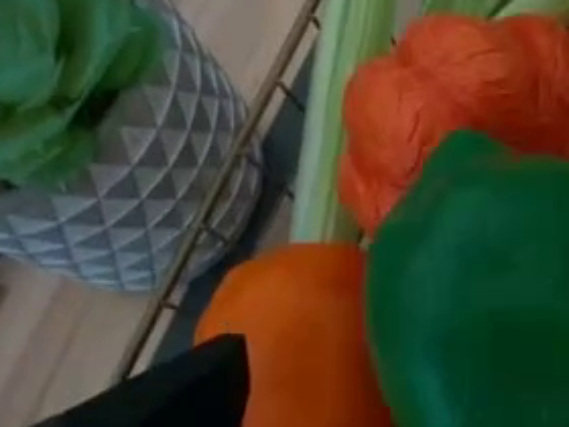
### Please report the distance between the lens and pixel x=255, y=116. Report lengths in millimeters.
~262 millimeters

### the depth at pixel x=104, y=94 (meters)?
~0.245 meters

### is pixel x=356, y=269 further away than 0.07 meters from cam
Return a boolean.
true

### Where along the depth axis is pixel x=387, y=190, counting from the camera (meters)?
~0.173 meters

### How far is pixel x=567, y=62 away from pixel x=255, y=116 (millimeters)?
~130 millimeters

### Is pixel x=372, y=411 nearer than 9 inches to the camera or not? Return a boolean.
true

